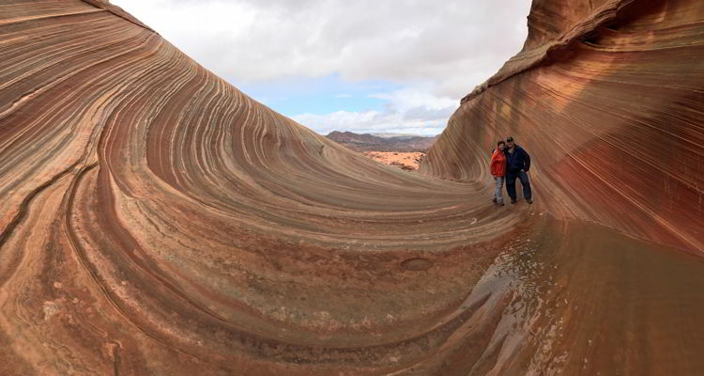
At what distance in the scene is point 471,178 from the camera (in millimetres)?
11047

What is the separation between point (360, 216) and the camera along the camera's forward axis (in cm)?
554

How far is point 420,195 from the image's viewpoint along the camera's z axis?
7492mm

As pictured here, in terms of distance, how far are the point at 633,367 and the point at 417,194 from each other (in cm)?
545

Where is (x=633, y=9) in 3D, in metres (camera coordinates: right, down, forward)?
(4.56, -2.89, 5.53)

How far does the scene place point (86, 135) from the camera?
5621 mm

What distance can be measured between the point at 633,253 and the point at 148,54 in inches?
456

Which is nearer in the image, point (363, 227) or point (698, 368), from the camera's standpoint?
point (698, 368)

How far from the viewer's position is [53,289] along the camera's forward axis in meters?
2.80

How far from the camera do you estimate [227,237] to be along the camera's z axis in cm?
409

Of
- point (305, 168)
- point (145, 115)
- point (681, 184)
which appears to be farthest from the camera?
point (305, 168)

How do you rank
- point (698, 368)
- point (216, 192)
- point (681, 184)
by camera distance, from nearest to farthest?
point (698, 368) → point (681, 184) → point (216, 192)

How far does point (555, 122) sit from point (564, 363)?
594 cm

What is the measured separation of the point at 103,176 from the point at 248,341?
12.1ft

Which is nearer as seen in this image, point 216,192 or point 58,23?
point 216,192

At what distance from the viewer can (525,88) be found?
358 inches

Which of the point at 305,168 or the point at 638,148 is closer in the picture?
the point at 638,148

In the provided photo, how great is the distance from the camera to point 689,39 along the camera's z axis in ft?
14.4

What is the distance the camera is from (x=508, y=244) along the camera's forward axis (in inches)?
175

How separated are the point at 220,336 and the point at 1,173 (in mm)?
3878

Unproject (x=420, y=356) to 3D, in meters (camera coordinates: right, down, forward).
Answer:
(0.55, 1.34, 2.71)

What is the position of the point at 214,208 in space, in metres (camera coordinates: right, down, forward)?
(-1.94, 0.28, 4.81)

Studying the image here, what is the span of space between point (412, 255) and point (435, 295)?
78 cm
